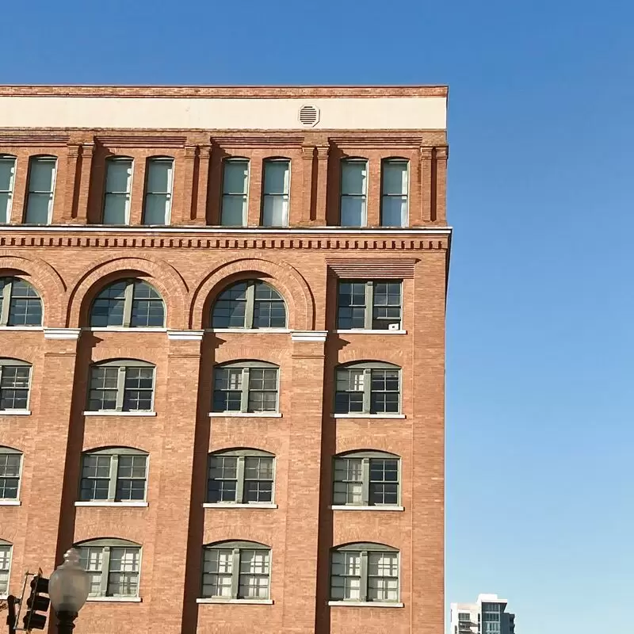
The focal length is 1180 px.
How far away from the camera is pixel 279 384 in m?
41.4

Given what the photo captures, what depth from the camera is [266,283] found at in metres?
42.8

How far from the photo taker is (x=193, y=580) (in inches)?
1545

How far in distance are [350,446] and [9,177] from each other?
54.3ft

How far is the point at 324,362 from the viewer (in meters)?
41.3

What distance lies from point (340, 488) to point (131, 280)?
35.4 ft

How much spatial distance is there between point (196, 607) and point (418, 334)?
39.5ft

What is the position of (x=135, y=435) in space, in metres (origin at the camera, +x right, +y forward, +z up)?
(-6.26, 40.84, -4.10)

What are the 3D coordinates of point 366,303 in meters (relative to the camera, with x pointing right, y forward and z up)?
(1.78, 42.44, 0.50)

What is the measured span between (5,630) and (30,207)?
50.6ft

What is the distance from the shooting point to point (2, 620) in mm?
39094

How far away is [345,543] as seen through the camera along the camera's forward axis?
39.4 m

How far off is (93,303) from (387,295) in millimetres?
10633

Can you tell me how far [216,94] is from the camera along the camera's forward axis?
4506cm

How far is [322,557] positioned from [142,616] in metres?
6.24

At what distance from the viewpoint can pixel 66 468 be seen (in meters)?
40.5

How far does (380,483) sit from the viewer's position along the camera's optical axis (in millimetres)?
40188

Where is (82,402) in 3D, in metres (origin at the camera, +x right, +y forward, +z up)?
(-8.24, 41.44, -3.02)
